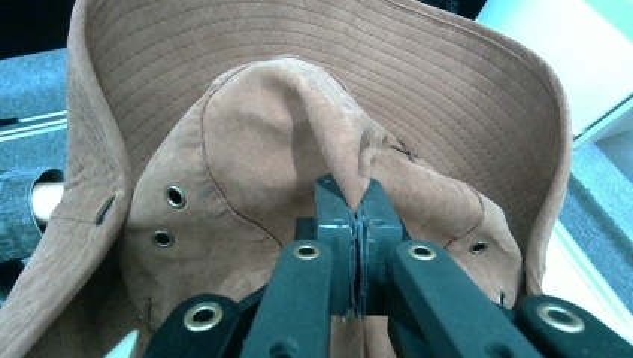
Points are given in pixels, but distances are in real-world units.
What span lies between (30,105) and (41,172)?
1231 mm

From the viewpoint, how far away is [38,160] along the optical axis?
44.76 inches

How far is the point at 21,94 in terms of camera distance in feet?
4.137

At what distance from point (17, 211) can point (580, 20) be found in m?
1.637

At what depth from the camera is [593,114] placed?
1.248 metres

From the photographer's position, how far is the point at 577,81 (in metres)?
1.254

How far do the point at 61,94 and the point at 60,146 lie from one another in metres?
0.258

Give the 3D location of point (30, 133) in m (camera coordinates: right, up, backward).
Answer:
(-1.050, 0.166, -1.185)

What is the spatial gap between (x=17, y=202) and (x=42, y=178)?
0.121ft

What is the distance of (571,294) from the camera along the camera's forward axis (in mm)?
488

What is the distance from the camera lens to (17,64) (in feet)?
4.361

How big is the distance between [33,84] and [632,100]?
2253mm

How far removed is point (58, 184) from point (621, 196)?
1749 mm

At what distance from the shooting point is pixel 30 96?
1.263 metres

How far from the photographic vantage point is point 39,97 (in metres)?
1.262

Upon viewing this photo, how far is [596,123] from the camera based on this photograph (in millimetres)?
1260

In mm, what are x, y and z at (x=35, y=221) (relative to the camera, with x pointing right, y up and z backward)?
(-287, -44, -329)

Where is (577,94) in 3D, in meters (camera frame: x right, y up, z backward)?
(1.031, 0.332, -1.272)
